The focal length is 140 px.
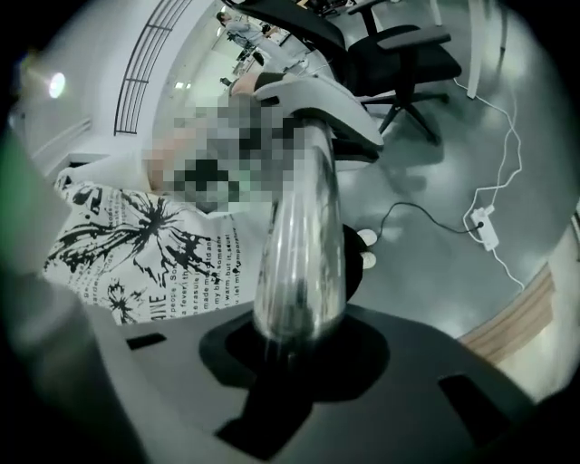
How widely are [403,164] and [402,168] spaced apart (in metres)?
0.03

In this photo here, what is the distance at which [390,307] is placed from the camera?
79.3 centimetres

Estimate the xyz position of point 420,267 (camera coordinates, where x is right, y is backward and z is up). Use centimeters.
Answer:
(78.8, -66.5, -24.1)

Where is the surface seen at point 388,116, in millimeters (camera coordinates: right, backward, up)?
(581, -610, 711)

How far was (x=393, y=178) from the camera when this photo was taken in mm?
782

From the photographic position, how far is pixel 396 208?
2.560 ft

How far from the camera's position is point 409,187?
0.71m

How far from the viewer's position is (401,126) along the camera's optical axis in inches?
26.80

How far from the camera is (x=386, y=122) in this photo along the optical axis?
2.110 feet

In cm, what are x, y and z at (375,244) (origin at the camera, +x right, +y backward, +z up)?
(56.6, -88.5, -10.4)

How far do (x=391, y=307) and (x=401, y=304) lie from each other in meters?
0.07

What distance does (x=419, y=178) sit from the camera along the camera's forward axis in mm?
652

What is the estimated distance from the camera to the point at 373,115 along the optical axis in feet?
2.69

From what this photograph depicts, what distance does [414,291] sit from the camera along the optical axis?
0.69 meters
